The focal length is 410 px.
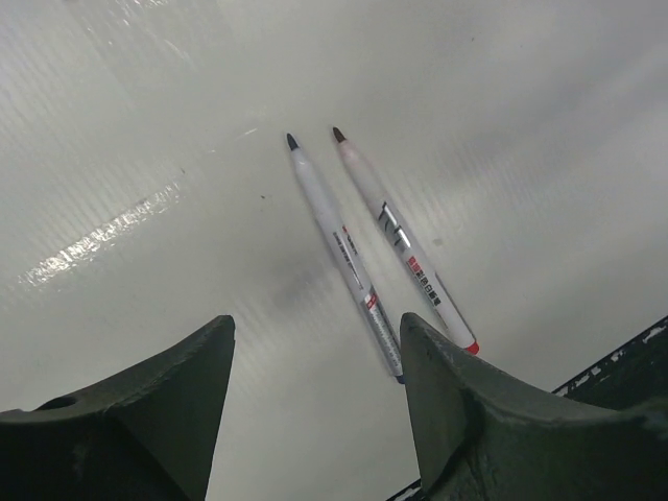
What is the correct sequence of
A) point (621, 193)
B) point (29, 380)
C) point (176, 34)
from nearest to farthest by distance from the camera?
point (176, 34) < point (29, 380) < point (621, 193)

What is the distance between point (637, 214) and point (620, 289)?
0.044 m

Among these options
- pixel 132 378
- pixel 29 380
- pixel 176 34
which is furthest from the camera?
pixel 29 380

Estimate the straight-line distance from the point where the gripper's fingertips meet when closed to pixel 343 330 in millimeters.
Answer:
56

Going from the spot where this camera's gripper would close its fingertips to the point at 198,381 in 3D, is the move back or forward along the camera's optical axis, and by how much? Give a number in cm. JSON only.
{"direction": "back", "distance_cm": 4.2}

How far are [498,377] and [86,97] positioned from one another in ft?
0.555

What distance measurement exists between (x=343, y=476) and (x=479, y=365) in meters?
0.167

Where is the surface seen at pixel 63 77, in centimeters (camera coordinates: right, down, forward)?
(-10.3, -6.5, 14.9)

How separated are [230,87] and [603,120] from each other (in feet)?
0.588

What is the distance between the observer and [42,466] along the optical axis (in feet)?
0.165

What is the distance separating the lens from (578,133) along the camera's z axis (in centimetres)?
19.9

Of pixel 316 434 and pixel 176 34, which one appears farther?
pixel 316 434

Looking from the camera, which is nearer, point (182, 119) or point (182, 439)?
point (182, 439)

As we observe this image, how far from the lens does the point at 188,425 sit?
0.099 metres

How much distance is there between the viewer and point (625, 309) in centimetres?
23.7

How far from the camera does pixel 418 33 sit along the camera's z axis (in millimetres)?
170

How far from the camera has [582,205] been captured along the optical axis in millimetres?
211

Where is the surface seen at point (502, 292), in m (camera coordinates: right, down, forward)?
(0.087, 0.021, 0.215)

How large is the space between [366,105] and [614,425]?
15.7 centimetres

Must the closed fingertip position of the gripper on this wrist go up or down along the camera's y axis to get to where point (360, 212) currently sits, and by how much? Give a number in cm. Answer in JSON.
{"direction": "up", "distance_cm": 4.4}

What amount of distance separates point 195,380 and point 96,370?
4.21 inches

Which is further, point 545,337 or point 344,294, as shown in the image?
point 545,337

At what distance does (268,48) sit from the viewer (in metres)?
0.161

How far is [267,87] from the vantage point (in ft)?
0.539

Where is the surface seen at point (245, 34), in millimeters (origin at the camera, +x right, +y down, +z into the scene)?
(-37, -86, 158)

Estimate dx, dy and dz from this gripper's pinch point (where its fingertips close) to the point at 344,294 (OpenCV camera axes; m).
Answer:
(0.011, -0.005, 0.048)

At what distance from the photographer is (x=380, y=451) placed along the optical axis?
228 mm
